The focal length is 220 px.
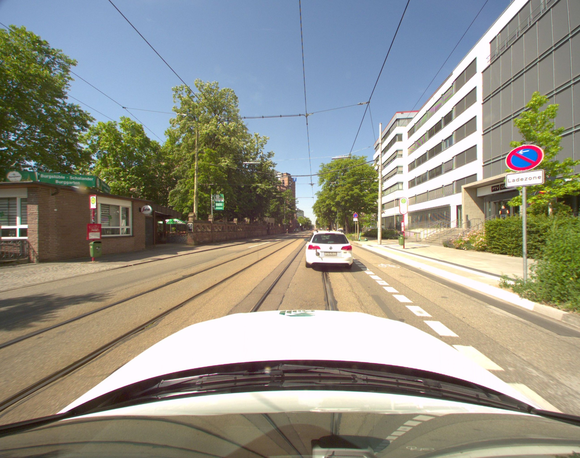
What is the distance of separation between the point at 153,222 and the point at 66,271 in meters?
8.75

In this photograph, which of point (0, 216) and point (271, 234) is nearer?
point (0, 216)

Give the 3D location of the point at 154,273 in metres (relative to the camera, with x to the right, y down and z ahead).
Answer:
(-4.84, 1.57, 7.50)

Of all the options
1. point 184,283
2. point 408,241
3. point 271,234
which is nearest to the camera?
point 184,283

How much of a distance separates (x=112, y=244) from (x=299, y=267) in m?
11.7

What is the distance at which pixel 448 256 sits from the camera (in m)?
10.7

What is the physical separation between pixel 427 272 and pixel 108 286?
10208mm

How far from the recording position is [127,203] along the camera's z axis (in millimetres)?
13916

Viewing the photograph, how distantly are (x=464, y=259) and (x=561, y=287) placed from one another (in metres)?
6.24

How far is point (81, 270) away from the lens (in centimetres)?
829

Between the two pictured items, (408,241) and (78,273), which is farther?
(408,241)

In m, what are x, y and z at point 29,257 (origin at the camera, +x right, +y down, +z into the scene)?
(-11.40, 1.28, 9.36)

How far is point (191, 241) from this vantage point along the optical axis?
18.9 meters

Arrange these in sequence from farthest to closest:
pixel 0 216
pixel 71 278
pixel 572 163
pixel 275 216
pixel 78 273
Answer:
pixel 275 216
pixel 572 163
pixel 0 216
pixel 78 273
pixel 71 278

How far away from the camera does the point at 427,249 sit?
14.3 metres

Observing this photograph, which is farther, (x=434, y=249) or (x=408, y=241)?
(x=408, y=241)

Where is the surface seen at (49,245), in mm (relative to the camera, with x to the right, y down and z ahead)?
(-10914, 799, 9674)

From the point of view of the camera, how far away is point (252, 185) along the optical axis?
45.5 metres

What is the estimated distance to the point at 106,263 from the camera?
9701 millimetres

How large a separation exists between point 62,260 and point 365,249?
18.1 metres

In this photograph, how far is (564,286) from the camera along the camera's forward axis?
399cm

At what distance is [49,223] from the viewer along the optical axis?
9686mm

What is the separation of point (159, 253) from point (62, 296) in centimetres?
857
